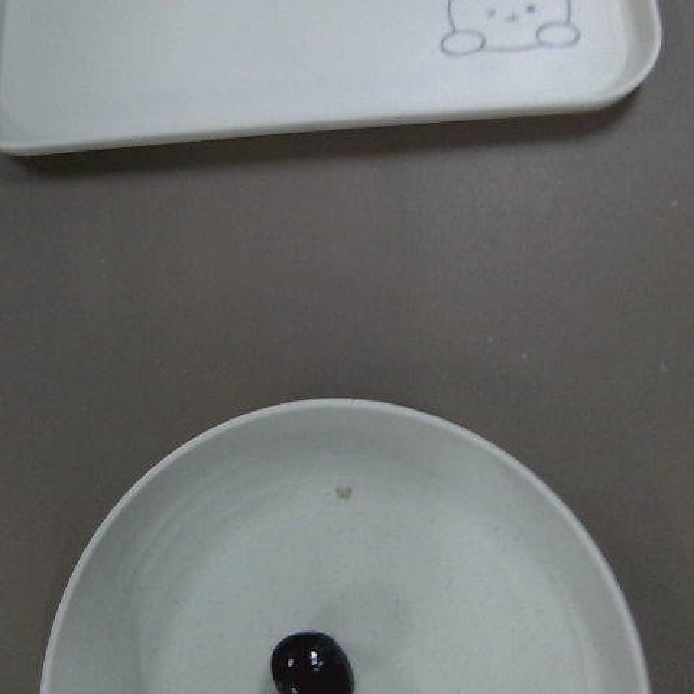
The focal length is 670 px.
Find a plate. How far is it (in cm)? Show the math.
Position in the image: (367, 524)
Opposite edges: (87, 547), (594, 547)
Apparent span = 594 − 87 = 507 px
Actual span ≈ 17.6 cm
Distance = focal length × actual span ÷ apparent span = 670 × 17.6 ÷ 507 = 23.3 cm
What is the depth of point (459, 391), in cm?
26.9
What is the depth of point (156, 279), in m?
0.292
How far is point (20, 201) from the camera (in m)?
0.307
